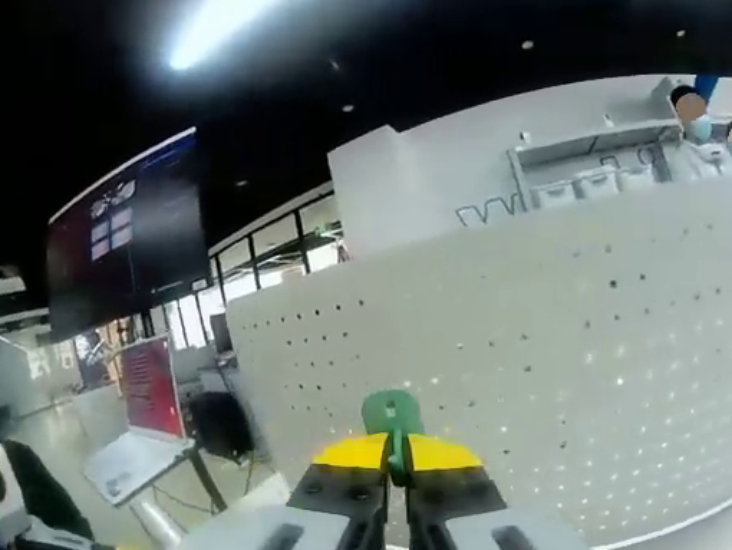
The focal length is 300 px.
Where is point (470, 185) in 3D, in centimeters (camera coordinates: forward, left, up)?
(253.6, -92.0, 81.2)

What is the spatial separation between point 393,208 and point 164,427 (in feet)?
8.39

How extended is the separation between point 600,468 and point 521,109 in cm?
292.4

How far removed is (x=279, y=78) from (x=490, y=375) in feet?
8.01

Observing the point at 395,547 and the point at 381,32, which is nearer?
the point at 395,547

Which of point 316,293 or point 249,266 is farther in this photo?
point 249,266

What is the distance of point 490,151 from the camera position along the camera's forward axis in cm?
241.7

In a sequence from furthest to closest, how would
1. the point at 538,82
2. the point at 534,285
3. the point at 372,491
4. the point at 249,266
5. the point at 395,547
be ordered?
the point at 249,266 → the point at 538,82 → the point at 395,547 → the point at 534,285 → the point at 372,491

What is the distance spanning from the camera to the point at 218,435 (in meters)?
2.12

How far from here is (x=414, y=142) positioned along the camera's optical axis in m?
2.77

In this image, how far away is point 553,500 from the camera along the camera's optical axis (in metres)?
0.18

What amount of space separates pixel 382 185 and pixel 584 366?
2794mm

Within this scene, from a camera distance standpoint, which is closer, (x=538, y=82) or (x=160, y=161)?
(x=160, y=161)

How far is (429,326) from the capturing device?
0.777 feet

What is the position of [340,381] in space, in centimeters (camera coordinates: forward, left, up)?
(28.6, 2.6, -10.4)

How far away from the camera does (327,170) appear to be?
3.48 meters

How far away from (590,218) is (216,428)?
9.157 feet

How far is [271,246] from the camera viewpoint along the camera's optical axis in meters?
4.46

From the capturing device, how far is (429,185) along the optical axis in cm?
272.0

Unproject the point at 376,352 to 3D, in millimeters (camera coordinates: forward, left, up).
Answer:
(263, -9, -69)

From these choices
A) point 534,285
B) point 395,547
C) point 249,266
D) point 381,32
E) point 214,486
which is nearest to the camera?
point 534,285

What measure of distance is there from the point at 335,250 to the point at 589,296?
3.79 metres

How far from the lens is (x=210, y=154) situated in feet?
8.42
